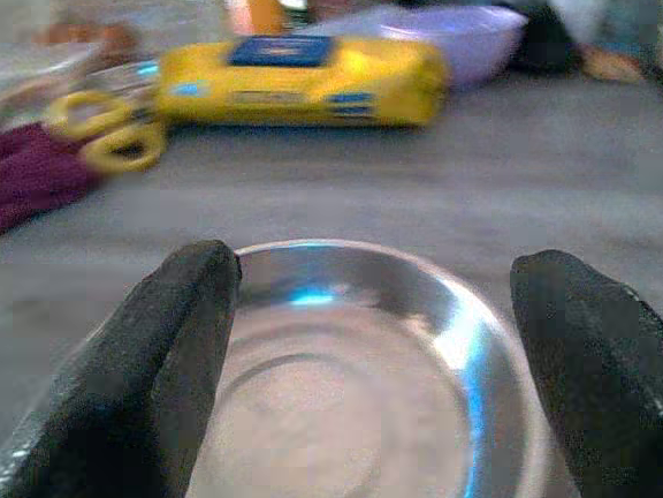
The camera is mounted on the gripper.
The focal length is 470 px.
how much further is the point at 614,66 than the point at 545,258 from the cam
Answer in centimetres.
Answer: about 30.4 cm
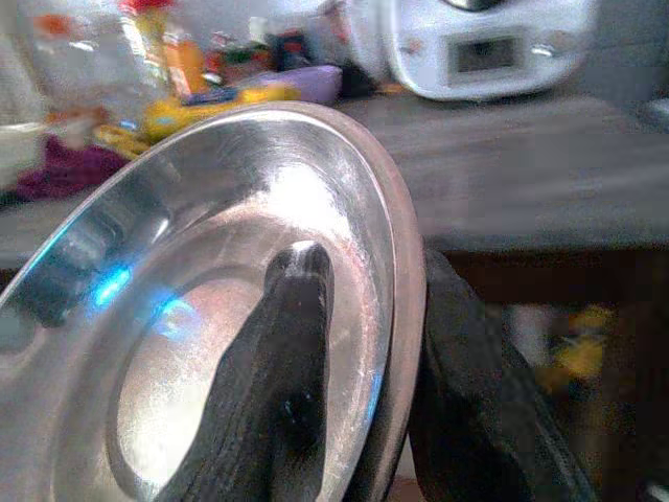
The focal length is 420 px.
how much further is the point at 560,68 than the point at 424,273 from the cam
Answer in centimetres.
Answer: about 47.6 cm
